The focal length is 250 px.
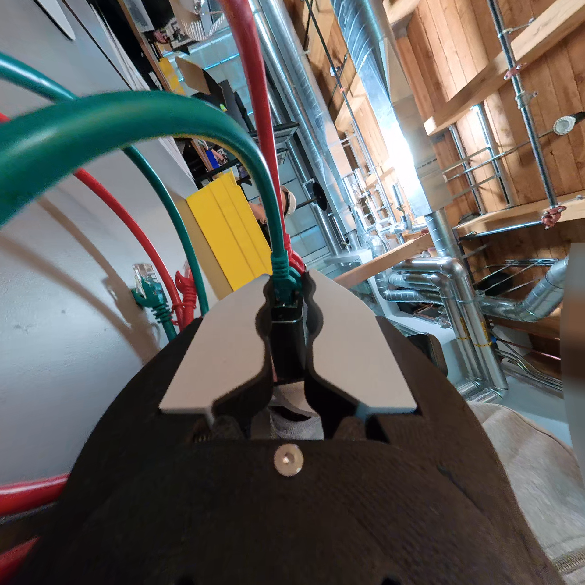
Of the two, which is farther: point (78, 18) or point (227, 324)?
point (78, 18)

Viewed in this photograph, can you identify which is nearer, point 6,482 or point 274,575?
point 274,575

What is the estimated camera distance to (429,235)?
125.56 inches

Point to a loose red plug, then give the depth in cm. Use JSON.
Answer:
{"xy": [186, 288], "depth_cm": 17.7}

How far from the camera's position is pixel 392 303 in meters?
4.73

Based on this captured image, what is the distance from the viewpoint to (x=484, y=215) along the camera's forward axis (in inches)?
115.67

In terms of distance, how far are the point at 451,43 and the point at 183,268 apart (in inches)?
148.82

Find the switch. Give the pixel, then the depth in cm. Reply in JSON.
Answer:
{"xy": [286, 345], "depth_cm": 15.4}

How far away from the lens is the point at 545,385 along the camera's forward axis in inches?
104.51

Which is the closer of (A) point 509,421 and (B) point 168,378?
(B) point 168,378

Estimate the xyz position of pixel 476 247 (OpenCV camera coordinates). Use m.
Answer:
(2.364, -0.576, 3.146)

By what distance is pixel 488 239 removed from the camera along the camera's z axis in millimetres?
3077

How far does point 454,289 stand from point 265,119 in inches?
120.38

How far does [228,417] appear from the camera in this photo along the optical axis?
61 mm

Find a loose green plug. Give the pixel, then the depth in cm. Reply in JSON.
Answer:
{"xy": [148, 291], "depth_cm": 14.8}

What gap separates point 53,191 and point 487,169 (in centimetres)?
371.9

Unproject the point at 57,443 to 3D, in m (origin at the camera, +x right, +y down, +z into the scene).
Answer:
(-0.073, 0.047, 0.077)

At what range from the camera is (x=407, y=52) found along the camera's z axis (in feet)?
9.58

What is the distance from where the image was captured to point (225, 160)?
4.24 meters

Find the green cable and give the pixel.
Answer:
(126, 117)

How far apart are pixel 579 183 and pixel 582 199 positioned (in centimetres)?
45.6

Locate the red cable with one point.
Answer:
(256, 95)
